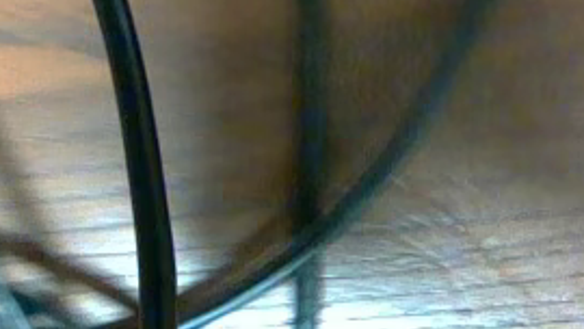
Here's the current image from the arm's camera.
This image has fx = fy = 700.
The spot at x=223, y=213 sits 0.127 metres from the camera.
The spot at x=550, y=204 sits 0.122 metres from the camera.
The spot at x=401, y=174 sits 0.123 metres from the camera.
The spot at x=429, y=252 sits 0.125 metres from the camera.
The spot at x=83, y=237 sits 0.130 metres from the camera.
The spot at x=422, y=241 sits 0.125 metres from the camera.
